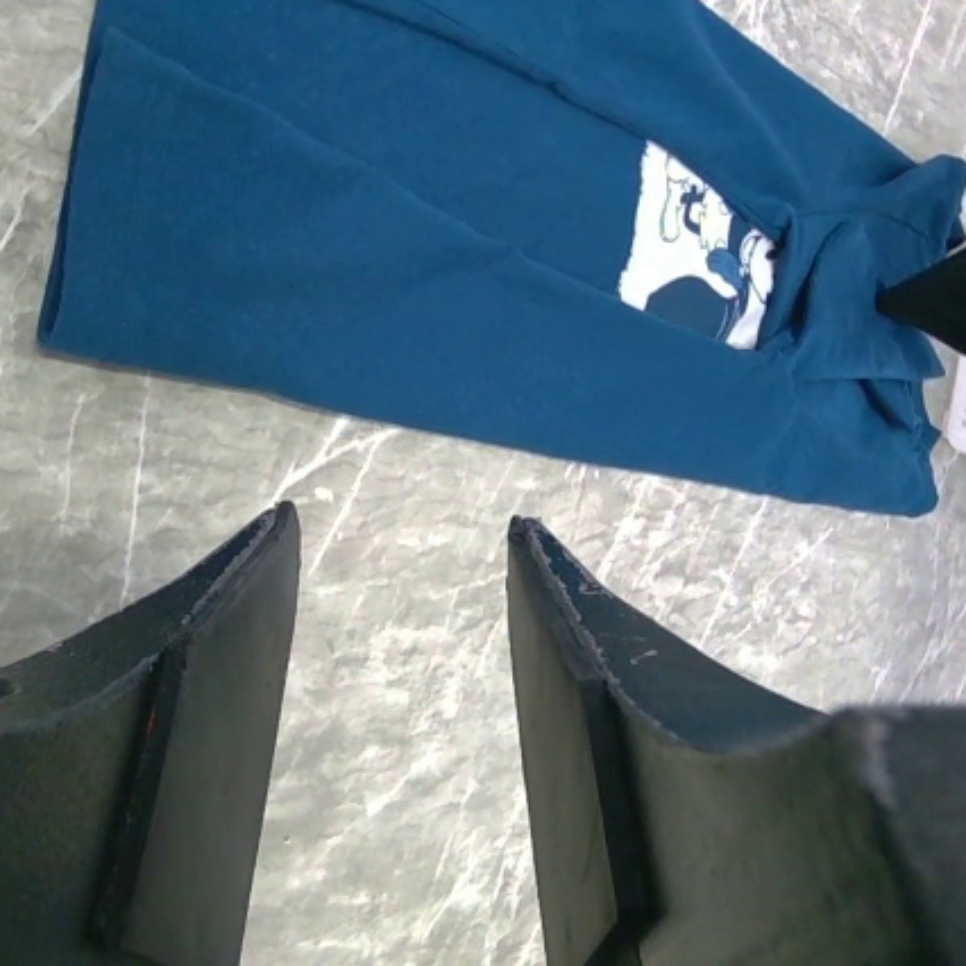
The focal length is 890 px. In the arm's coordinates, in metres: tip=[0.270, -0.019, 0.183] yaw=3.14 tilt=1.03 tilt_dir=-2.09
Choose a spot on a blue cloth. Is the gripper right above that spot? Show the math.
Blue cloth: at (382, 103)
Where the gripper would land: (78, 462)
Error right in the image ≈ 0.113 m
Error up in the image ≈ 0.135 m
Image right, in the arm's axes = (cos(yaw), sin(yaw)) = (cos(3.14), sin(3.14)) = (-1.000, 0.002)
Image up, in the arm's axes = (-sin(yaw), cos(yaw)) = (-0.002, -1.000)
Move = error right · image right + error up · image up = 0.113 · (-1.000, 0.002) + 0.135 · (-0.002, -1.000) = (-0.113, -0.135) m
New position = tip + move = (0.270, -0.019) + (-0.113, -0.135) = (0.157, -0.154) m
Length of the move = √((-0.113)² + (-0.135)²) = 0.176 m
Lined up (within 0.02 m)? 0.176 ≥ 0.02, so no
